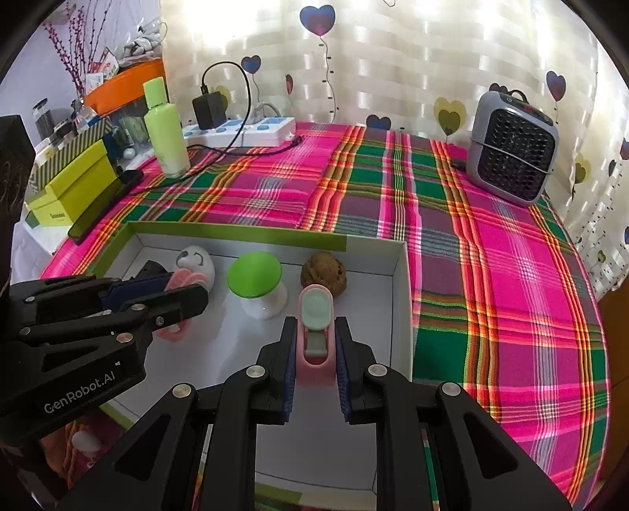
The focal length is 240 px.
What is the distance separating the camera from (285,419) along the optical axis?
0.066m

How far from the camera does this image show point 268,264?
141mm

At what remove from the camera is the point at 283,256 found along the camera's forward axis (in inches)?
6.73

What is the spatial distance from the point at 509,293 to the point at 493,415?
0.335 feet

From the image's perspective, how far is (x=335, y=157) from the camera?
11.52 inches

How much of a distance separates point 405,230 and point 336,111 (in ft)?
1.065

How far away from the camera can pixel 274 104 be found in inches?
16.43

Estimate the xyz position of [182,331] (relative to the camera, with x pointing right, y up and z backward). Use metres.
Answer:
(-0.081, -0.042, -0.131)

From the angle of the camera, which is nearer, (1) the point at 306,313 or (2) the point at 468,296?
(1) the point at 306,313

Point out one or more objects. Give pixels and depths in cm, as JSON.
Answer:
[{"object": "box", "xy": [401, 283], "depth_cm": 13.8}, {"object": "pink case", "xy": [315, 334], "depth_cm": 10.7}]

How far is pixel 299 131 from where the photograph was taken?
36.2 cm

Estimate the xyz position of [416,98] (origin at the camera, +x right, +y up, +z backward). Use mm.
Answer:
(186, 297, -331)

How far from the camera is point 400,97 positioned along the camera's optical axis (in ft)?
1.095

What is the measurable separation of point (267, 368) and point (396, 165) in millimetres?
284

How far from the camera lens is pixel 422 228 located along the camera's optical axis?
7.82 inches

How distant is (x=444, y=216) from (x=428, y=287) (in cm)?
9.2

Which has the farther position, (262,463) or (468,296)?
(468,296)

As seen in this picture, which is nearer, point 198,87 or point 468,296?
point 468,296
